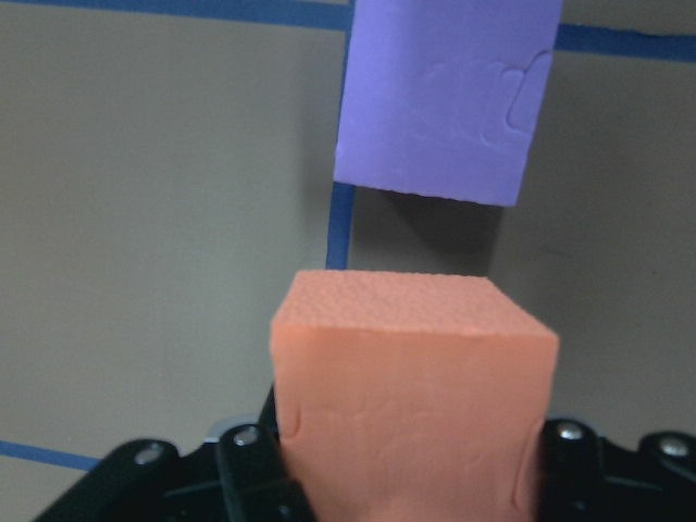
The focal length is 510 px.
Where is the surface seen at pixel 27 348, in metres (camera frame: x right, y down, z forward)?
(-0.172, 0.047, 0.265)

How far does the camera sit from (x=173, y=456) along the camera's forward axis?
0.330ft

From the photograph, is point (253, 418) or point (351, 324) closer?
point (351, 324)

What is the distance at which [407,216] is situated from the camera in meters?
0.222

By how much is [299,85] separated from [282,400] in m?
0.145

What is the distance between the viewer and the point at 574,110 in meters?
0.203

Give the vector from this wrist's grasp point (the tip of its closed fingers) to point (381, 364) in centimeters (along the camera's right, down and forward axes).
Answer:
(-0.6, -1.6, -5.1)

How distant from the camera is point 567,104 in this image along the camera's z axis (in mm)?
202

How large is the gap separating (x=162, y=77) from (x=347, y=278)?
13.6 centimetres

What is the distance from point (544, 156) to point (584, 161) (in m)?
0.016

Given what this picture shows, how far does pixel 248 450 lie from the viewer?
10.2 cm

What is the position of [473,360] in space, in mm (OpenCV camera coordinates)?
(25, 21, 108)

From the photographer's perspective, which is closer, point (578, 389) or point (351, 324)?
point (351, 324)

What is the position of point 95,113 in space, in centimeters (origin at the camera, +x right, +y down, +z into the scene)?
(-11.6, -6.5, 22.5)

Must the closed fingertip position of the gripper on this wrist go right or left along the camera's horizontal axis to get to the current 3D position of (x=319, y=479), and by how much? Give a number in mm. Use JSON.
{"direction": "left", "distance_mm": 18}

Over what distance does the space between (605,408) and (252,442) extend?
195 mm

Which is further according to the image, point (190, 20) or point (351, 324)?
point (190, 20)

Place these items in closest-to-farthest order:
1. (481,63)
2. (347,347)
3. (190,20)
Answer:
(347,347)
(481,63)
(190,20)

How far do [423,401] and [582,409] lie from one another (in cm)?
16.5

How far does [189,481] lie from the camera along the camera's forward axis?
95mm

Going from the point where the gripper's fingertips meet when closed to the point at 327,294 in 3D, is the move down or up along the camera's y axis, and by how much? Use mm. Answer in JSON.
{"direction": "up", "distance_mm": 30}

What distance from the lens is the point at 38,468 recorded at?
0.288 metres

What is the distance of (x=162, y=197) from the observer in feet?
0.763

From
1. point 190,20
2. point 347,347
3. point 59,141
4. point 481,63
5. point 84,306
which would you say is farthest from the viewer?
point 84,306

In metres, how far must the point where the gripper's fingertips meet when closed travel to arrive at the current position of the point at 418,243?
0.082

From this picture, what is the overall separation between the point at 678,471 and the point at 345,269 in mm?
157

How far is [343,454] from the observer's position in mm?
111
